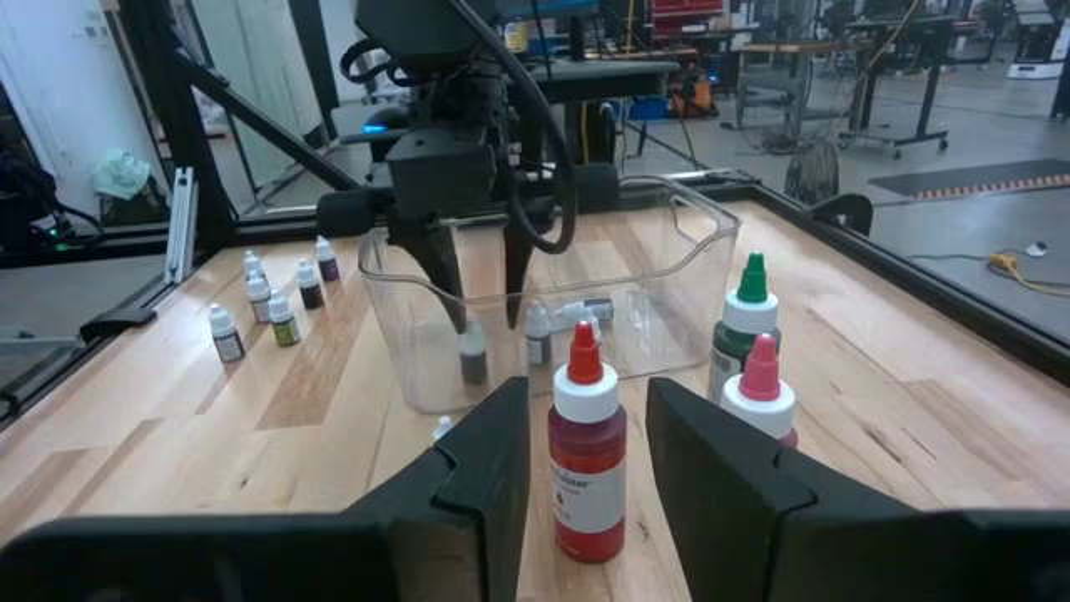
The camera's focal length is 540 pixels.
Prompt: Does nudging the red-capped bottle at (589, 417) on its left side, as the camera sees it, move it closer or farther, relative to the cap at (759, 383)?
Response: closer

Prompt: Putting the cap at (759, 383) into the spot the red-capped bottle at (589, 417) currently occupies means moving it which way in the image, right or left?
Response: left

